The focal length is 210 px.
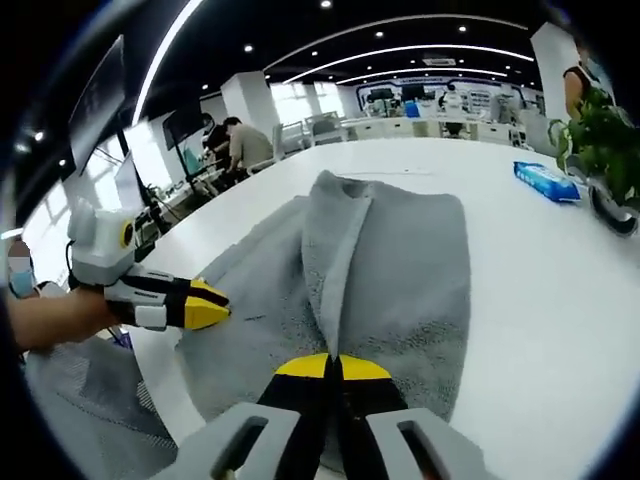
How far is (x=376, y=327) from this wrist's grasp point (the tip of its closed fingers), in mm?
24

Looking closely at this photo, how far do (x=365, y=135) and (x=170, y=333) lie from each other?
2757 millimetres

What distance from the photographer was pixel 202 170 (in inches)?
59.90

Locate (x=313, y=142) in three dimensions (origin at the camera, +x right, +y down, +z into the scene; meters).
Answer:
(-0.206, -1.471, 2.457)

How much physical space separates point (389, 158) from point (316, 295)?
55.4 cm

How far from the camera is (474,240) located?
207 mm

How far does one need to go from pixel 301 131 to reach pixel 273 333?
118.35 inches

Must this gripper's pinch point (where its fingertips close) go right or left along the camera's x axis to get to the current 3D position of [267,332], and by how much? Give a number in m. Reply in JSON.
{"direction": "left", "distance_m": 0.063}

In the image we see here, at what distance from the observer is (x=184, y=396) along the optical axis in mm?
126

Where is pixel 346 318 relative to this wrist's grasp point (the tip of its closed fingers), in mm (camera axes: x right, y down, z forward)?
(1, -9, 22)

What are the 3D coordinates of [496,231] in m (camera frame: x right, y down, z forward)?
(0.215, -0.032, 0.209)

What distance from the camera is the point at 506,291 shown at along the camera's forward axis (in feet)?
0.467

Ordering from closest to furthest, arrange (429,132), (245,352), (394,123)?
(245,352)
(394,123)
(429,132)

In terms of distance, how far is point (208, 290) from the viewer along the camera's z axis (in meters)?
0.198

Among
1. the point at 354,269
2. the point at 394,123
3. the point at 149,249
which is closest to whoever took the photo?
the point at 354,269

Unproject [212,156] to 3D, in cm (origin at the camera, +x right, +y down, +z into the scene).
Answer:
(-126.9, -108.1, 185.9)

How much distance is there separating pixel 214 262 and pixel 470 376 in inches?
13.60

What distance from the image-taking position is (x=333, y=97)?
17.316 ft

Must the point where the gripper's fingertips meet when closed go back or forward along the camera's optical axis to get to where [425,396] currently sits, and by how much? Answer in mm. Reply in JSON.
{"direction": "back", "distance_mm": 32}

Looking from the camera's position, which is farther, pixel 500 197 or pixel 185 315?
pixel 500 197

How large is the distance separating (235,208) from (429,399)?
565 mm

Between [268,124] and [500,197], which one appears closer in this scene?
[500,197]

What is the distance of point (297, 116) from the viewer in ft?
14.685

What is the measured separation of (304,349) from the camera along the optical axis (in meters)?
0.141

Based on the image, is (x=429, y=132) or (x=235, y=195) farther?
(x=429, y=132)

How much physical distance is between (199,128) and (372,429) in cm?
193.2

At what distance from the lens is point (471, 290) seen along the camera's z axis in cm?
15.8
